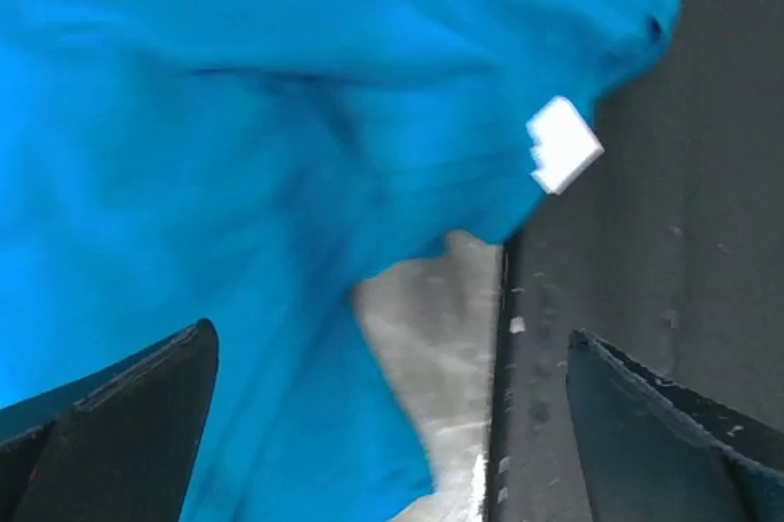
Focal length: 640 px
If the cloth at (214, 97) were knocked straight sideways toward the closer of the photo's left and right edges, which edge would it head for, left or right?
Left.
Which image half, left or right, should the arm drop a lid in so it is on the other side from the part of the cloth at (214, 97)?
Right.
